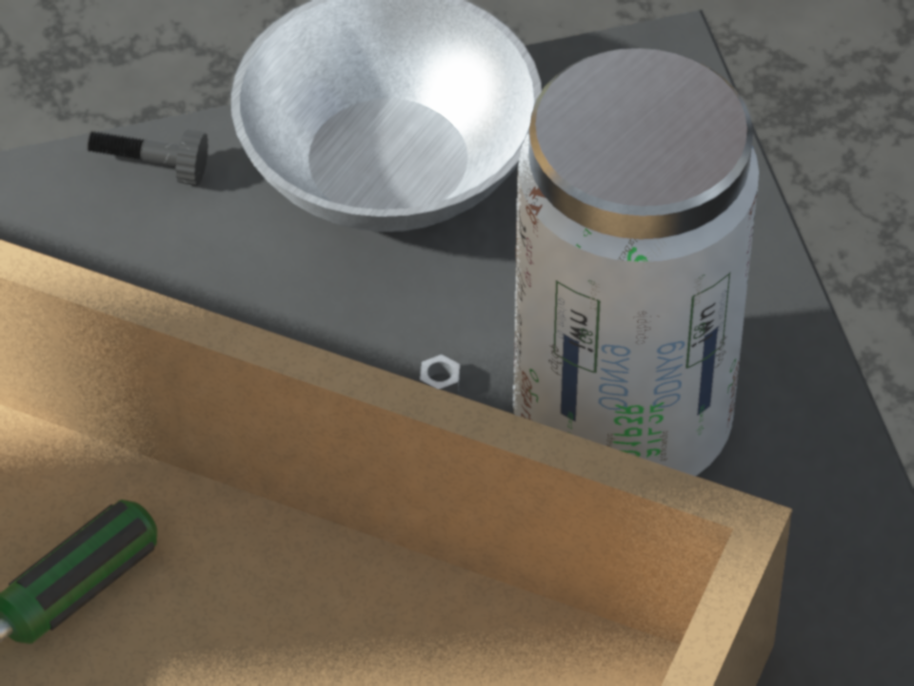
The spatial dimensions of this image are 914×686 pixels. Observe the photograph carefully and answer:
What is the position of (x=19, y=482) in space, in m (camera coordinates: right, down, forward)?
(-0.145, 0.046, 1.113)

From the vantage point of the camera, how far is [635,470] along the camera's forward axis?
1027mm

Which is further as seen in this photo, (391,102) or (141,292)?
(391,102)

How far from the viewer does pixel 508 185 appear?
1198mm

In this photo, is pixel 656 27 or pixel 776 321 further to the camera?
pixel 656 27

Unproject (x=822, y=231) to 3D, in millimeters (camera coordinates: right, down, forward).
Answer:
(234, -72, 2150)

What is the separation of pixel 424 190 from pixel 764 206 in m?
0.12

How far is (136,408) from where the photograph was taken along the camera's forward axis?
1.10m

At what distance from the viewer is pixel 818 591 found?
3.575 ft

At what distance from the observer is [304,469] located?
3.564 ft

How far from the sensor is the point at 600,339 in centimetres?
104.4

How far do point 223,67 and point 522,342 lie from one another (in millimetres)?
1185

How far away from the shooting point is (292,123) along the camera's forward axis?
3.946ft

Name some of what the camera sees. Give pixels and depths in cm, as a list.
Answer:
- bowl (385, 109): 121.5 cm
- screwdriver (76, 571): 106.8 cm

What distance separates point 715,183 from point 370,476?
15.5cm

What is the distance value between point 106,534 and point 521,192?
17.6cm

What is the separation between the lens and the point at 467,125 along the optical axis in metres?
1.21

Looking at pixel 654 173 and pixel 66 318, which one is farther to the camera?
pixel 66 318
